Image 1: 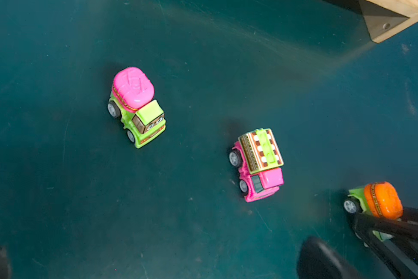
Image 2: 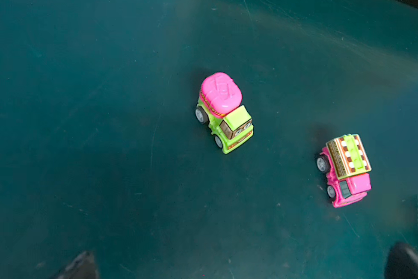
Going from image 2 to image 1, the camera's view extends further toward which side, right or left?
Right
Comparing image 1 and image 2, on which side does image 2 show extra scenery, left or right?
Left
